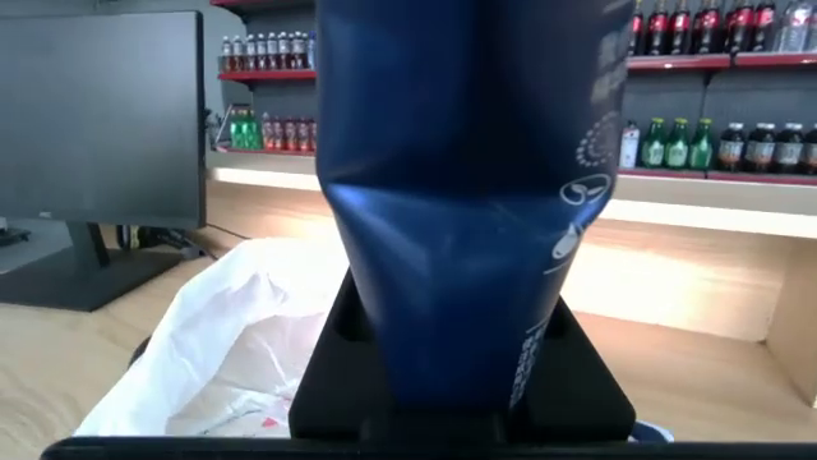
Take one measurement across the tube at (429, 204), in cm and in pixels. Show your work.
True size ≈ 3.5 cm
Edges: (329, 204), (605, 204)
Size in pixels = 605 - 329 = 276 px
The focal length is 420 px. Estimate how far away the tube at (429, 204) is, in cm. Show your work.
Depth = focal length · true size / size in pixels = 420 · 3.5 / 276 = 5.3 cm
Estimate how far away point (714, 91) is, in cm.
162.6
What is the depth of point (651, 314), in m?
0.499
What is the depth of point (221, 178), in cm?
57.4
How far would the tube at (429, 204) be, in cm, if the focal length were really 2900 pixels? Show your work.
Depth = focal length · true size / size in pixels = 2900 · 3.5 / 276 = 36.8 cm
